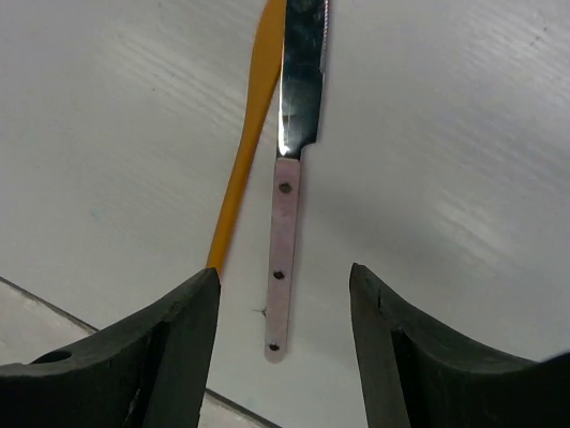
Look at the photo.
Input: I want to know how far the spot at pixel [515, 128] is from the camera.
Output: 17.0 centimetres
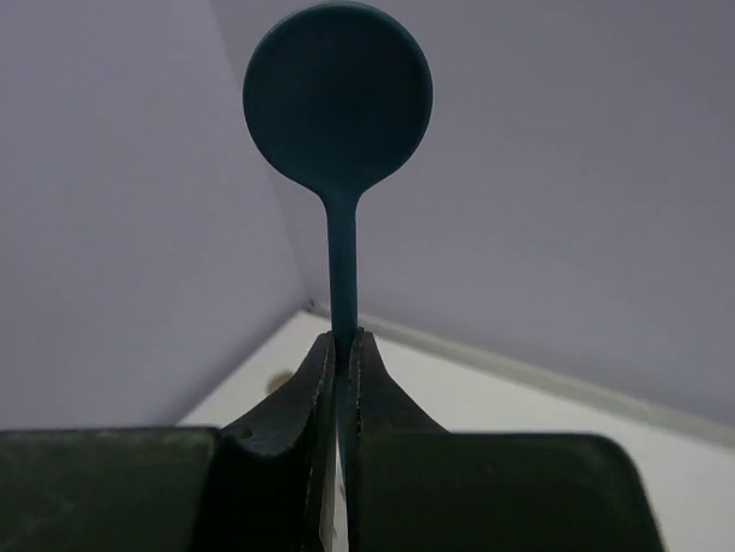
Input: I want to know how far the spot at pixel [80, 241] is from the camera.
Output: 60.6 centimetres
